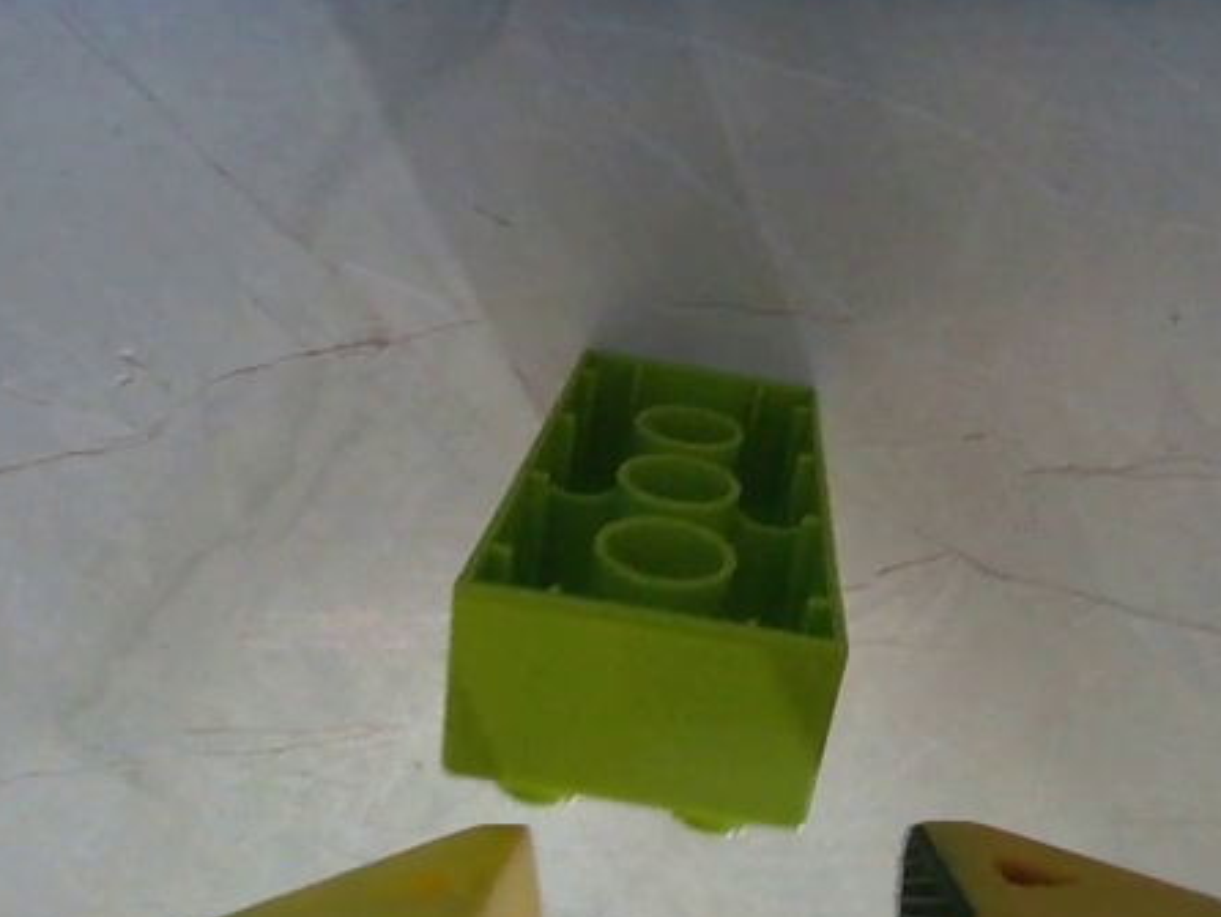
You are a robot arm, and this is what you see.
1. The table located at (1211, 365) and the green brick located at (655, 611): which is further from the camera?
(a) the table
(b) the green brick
(a) the table
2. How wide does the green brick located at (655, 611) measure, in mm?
32 millimetres.
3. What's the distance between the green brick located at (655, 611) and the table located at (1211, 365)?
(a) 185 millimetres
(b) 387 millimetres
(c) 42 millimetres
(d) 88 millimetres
(d) 88 millimetres
